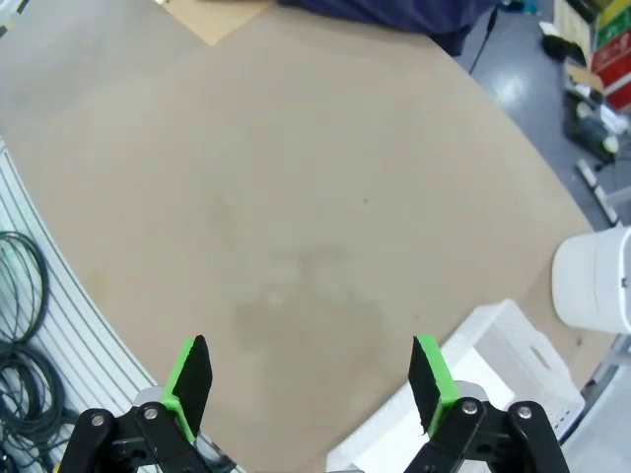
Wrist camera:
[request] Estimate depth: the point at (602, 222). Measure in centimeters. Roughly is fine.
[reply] 136 centimeters
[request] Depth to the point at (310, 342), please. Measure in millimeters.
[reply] 406 millimeters
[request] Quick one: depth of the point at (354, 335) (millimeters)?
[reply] 410 millimeters
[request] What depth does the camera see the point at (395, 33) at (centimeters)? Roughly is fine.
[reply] 45 centimeters
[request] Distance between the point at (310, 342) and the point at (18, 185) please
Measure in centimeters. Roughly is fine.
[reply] 65 centimeters
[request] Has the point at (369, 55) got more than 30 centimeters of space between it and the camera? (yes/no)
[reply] Yes
